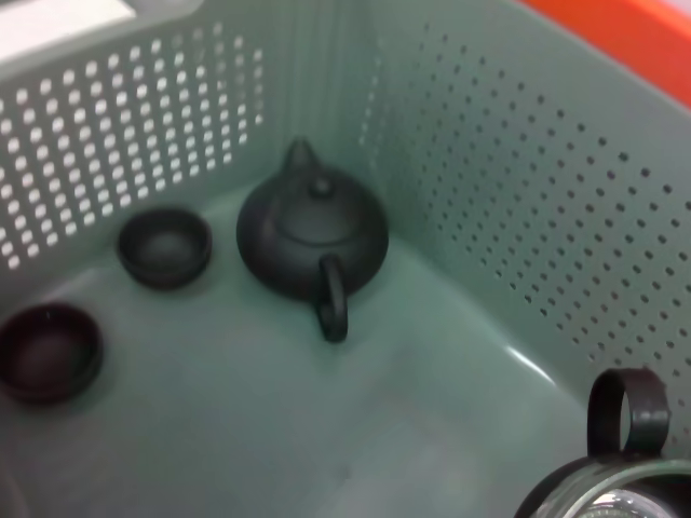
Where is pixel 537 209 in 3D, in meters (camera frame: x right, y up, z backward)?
(0.086, 0.025, -0.306)

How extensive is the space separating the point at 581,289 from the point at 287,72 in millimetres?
186

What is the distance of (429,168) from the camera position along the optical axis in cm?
34.3

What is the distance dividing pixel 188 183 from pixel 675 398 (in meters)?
0.268

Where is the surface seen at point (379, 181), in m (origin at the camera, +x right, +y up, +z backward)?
(0.016, 0.047, -0.382)

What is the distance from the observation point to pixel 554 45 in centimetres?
25.3

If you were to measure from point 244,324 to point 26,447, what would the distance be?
0.377 ft

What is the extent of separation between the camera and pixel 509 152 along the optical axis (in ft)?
0.973

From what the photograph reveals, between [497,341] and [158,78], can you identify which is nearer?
[158,78]

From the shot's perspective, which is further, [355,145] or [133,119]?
[355,145]

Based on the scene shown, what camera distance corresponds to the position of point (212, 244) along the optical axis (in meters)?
0.356

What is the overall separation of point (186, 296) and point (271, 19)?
5.89 inches

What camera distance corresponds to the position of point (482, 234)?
0.339 m

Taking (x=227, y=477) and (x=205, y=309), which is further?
(x=205, y=309)

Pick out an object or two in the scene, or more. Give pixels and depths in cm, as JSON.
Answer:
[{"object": "dark teapot", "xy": [314, 243], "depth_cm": 33.6}]

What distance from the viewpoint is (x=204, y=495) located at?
0.294m

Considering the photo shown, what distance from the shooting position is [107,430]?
12.05 inches

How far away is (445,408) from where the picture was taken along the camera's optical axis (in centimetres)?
33.5
